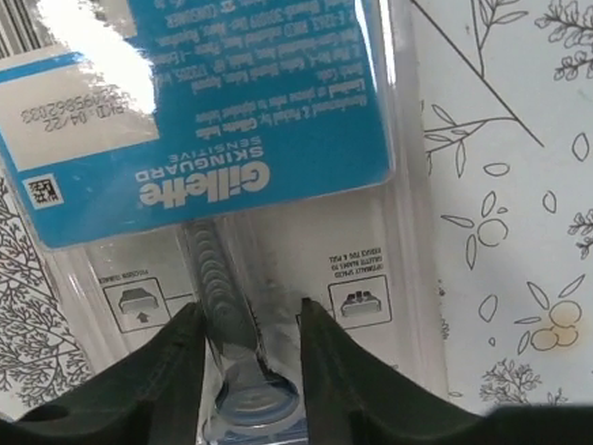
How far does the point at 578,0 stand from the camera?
0.404 feet

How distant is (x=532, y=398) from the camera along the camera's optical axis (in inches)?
6.70

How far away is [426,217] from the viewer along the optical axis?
14.3 cm

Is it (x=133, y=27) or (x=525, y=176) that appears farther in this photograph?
(x=525, y=176)

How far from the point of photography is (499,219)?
144 mm

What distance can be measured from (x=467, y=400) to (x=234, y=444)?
0.243ft

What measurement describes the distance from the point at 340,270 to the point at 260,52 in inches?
2.53

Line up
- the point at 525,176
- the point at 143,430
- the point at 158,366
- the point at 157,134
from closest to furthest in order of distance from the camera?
1. the point at 143,430
2. the point at 158,366
3. the point at 157,134
4. the point at 525,176

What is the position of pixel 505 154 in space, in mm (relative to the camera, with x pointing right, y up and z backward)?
(51, 17, -137)

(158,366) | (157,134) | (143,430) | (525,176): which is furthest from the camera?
(525,176)

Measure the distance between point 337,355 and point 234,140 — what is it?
5.0 centimetres

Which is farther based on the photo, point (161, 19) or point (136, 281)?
point (136, 281)

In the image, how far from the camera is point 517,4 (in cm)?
12.3

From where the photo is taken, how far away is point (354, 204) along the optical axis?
0.140 meters

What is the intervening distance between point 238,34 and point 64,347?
0.105 m

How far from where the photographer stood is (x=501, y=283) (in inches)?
5.99

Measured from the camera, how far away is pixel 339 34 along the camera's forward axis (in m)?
0.108

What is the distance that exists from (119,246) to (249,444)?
73 mm

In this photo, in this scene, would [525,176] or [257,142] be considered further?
[525,176]

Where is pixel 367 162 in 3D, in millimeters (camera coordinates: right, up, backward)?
(15, 13, -119)

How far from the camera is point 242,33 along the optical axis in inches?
4.23

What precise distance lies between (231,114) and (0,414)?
128 millimetres

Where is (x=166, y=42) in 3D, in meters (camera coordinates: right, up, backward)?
(-0.026, 0.036, -0.108)
